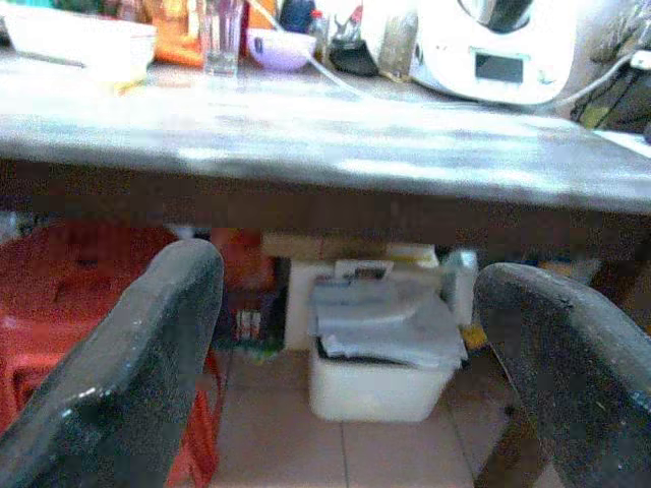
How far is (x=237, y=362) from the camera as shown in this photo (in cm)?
105.0

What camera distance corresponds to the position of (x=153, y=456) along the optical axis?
6.6 cm

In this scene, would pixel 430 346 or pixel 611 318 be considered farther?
pixel 430 346

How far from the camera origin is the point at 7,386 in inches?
21.35

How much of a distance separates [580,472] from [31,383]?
2.172 ft

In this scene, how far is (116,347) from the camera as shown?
0.06 m

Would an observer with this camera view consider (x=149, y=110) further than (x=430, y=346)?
No

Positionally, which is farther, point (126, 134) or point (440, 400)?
point (440, 400)

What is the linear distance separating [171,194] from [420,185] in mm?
234

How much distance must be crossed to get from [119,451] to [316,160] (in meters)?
0.34

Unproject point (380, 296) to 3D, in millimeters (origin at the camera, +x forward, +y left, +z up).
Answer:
(928, -116, -119)

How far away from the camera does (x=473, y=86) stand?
2.381 ft

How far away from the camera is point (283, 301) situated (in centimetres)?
107.3

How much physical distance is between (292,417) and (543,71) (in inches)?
34.31

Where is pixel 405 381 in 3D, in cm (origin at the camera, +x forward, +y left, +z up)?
(86.9, -16.0, -29.1)

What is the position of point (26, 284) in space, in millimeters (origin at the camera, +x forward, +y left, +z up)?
(570, 419, -57)

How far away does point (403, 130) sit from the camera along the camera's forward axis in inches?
20.21

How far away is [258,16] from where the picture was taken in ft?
2.78

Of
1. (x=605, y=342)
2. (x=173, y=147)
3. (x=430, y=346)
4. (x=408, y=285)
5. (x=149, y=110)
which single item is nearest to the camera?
(x=605, y=342)

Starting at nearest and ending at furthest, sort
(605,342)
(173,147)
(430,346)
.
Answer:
1. (605,342)
2. (173,147)
3. (430,346)

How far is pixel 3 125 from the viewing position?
0.37 metres

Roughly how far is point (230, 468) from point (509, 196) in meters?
0.76

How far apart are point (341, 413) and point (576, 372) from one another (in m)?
0.94
